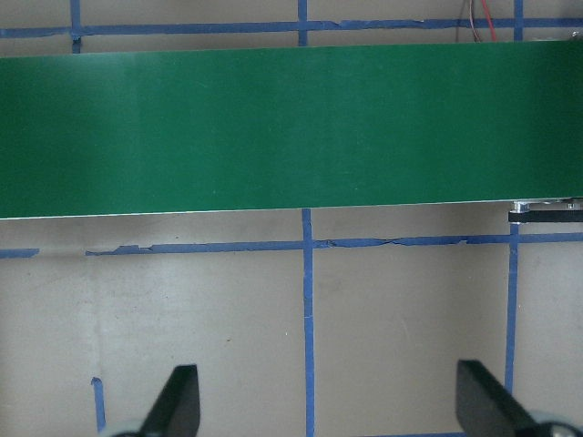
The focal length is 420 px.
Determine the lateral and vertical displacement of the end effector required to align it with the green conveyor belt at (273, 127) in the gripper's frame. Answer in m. Left by 0.031 metres; up by 0.116 metres
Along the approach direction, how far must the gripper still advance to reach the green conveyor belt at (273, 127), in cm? About 25.5 centimetres
